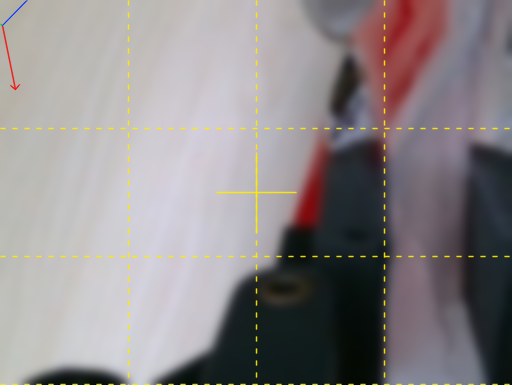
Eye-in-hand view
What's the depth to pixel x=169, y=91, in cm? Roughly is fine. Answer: 43
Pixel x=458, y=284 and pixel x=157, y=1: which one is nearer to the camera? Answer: pixel x=458, y=284
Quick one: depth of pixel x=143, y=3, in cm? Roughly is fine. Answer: 46
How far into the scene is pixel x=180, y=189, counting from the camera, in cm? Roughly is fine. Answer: 40
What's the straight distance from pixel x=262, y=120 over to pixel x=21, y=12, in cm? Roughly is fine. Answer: 20
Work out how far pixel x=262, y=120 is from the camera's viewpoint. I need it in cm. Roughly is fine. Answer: 40
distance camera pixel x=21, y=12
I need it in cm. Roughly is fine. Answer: 48
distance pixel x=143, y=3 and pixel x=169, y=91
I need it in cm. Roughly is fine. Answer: 7
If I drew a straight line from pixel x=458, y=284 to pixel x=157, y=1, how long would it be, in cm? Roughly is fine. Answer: 39
